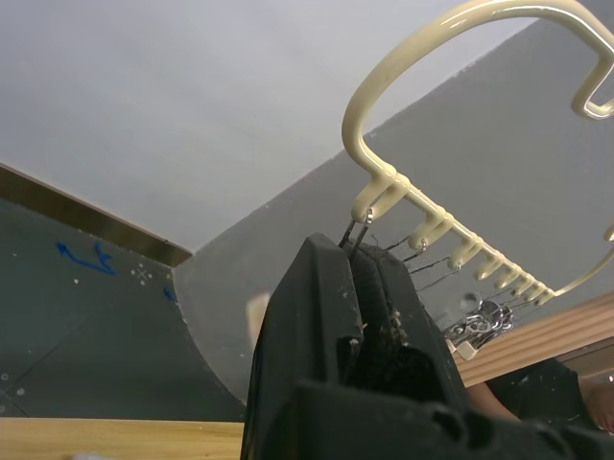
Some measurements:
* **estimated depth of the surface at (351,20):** 717 millimetres
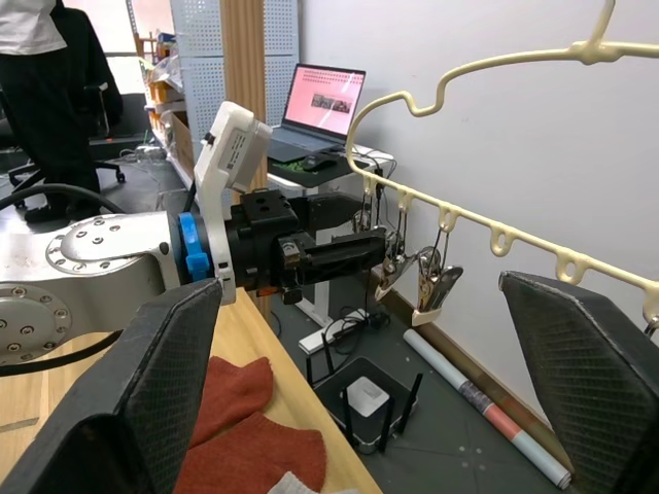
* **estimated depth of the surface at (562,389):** 81 millimetres
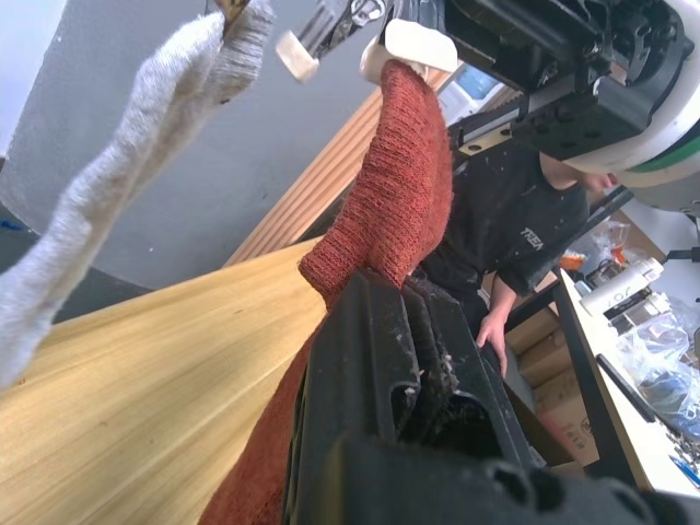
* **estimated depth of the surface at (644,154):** 146 millimetres
